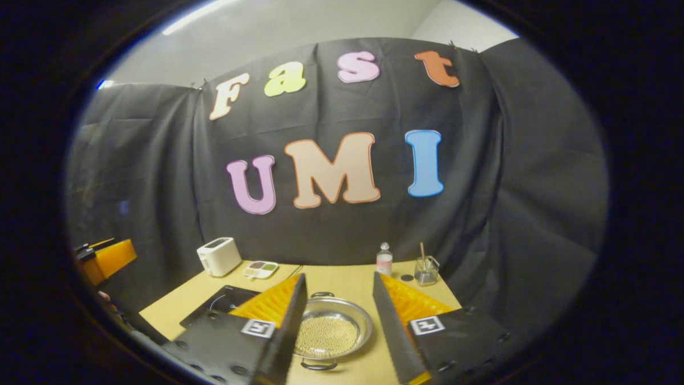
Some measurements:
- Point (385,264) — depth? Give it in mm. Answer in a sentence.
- In camera coordinates, point (385,264) has a depth of 673 mm.
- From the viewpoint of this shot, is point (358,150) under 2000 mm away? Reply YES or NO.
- YES
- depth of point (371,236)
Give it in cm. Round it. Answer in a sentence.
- In camera coordinates, point (371,236) has a depth of 82 cm.
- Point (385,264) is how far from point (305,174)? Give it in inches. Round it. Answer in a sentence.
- distance from point (305,174) to point (385,264) is roughly 21 in
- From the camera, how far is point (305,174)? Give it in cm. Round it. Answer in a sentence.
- The depth of point (305,174) is 77 cm.
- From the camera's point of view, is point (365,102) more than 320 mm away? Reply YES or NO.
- YES
